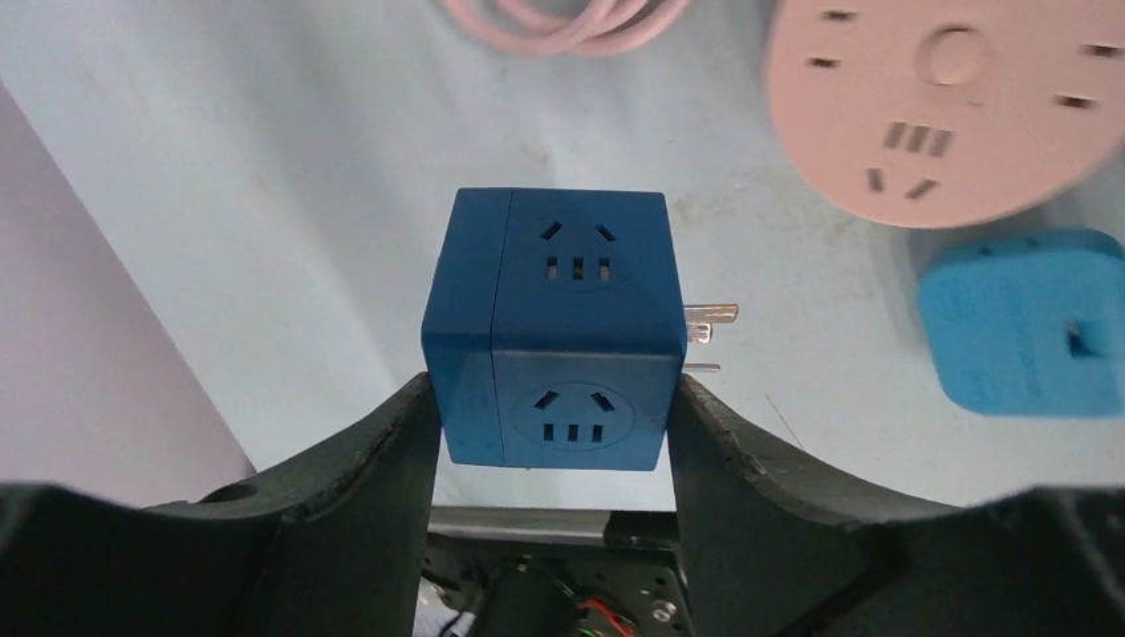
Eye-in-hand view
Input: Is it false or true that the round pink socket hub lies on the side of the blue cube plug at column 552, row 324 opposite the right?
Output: False.
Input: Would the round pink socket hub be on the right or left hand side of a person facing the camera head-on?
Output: Left.
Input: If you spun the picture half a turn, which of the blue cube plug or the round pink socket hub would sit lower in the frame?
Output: The round pink socket hub.
